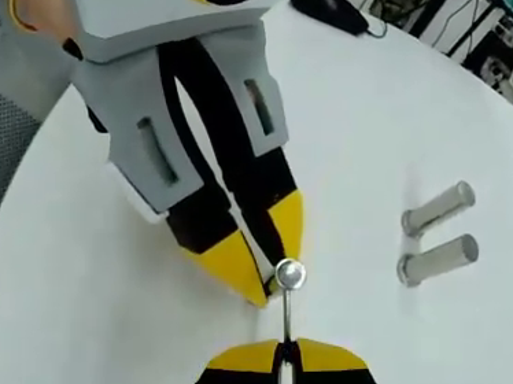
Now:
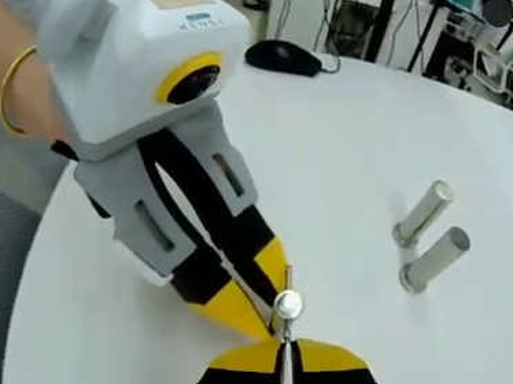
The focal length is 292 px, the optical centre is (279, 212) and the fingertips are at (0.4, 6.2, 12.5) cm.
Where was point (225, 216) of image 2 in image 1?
[246, 153]
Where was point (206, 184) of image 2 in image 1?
[231, 112]
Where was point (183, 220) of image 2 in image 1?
[194, 150]
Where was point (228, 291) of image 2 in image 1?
[230, 242]
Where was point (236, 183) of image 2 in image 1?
[266, 118]
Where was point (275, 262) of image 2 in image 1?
[290, 219]
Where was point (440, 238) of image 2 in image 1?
[450, 241]
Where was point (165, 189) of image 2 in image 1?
[180, 111]
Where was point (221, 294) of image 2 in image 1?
[222, 244]
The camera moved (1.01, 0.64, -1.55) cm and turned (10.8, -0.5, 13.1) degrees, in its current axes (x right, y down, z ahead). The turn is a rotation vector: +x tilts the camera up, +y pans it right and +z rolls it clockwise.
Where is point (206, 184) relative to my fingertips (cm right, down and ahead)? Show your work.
Same point in image 1: (231, 112)
Lens distortion: small
Without the rotation = (231, 112) rotated by (-10.8, 0.5, -13.1) degrees = (221, 182)
Disparity in x = 221 - 206 = 15 px
Pixels from centre = 221 - 279 = -58 px
Depth = (focal length × move right - pixels from centre × move ahead) / disparity = (292 × 1.01 - (-58) × (-1.55)) / 15 = (294.92 - 89.9) / 15 = 205.02 / 15 = 13.7 cm
Right of the camera = (x - centre x) × depth / focal length = (206 - 279) × 13.7 / 292 = -3.4 cm
Down from the camera = (y - centre y) × depth / focal length = (184 - 212) × 13.7 / 292 = -1.3 cm
Offset = (right, down, depth) - fingertips = (-3.4, -1.3, 13.7) - (0.4, 6.2, 12.5) = (-3.8, -7.5, 1.2) cm
Between the fingers? no
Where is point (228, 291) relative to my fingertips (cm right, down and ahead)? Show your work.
Same point in image 1: (230, 242)
Lens distortion: too large to triangulate
Depth by eye ≈ 13.5 cm
Right of the camera ≈ -2.4 cm
Down from the camera ≈ 3.8 cm
Offset = (right, down, depth) - fingertips = (-2.4, 3.8, 13.5) - (0.4, 6.2, 12.5) = (-2.8, -2.4, 1.0) cm
Between the fingers? no
